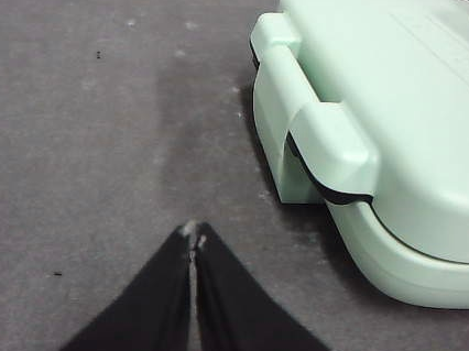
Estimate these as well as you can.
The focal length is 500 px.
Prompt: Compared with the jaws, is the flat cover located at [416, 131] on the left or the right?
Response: Right.

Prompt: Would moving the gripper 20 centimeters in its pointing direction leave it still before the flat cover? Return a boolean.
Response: False

